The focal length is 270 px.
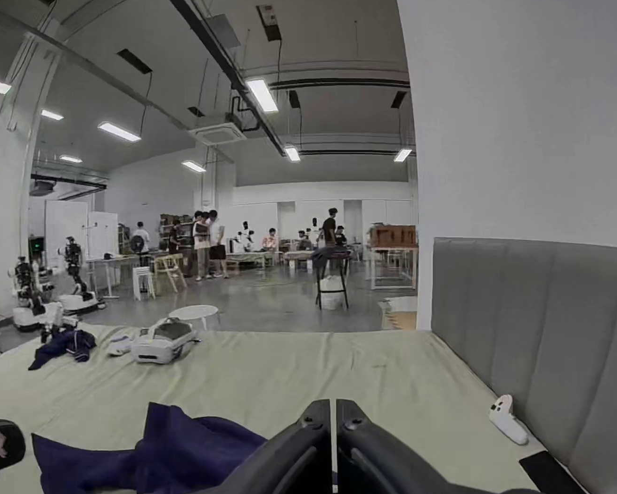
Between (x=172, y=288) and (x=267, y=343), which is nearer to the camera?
(x=267, y=343)

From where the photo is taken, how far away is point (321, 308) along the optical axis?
3255 millimetres

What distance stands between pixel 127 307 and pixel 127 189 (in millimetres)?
6098

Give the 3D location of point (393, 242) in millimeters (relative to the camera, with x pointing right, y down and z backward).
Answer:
(1378, -96, -4237)

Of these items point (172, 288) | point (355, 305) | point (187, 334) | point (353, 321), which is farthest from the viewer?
point (172, 288)

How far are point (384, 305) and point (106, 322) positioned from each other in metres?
3.521

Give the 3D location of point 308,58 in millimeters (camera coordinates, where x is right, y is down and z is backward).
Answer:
(-112, -4279, -5196)

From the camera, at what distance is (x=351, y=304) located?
11.304ft

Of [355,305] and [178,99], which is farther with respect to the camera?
[178,99]

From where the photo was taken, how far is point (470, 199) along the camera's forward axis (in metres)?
0.802

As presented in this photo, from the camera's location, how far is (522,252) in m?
0.440

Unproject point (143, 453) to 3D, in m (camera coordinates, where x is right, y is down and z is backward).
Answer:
(-0.293, 0.329, -0.304)

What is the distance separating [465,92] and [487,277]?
68.6cm

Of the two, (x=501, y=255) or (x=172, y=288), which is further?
(x=172, y=288)

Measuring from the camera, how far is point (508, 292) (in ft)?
1.573

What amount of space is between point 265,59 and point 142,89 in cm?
333.1

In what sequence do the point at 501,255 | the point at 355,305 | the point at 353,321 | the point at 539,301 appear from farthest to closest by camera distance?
the point at 355,305, the point at 353,321, the point at 501,255, the point at 539,301

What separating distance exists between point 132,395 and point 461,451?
0.780m

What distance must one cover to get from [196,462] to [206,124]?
615.8 centimetres

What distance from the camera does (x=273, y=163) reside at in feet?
25.449

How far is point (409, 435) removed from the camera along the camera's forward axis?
1.314 ft

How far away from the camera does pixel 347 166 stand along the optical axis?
7.605m

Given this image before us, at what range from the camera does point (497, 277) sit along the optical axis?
1.746ft
